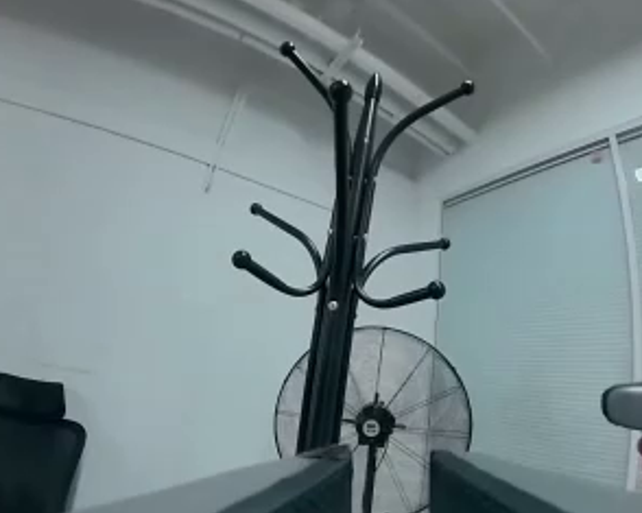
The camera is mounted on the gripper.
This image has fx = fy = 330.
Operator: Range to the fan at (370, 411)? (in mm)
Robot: Roughly 1166 mm.
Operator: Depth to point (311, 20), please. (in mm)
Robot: Maybe 1452 mm.
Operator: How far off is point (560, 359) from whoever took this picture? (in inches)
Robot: I'd estimate 43.4 in.
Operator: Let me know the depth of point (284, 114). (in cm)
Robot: I'd say 202.5 cm.
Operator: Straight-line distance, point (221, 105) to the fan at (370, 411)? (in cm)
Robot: Looks like 176.9 cm.
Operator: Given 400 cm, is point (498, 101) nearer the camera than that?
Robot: Yes.
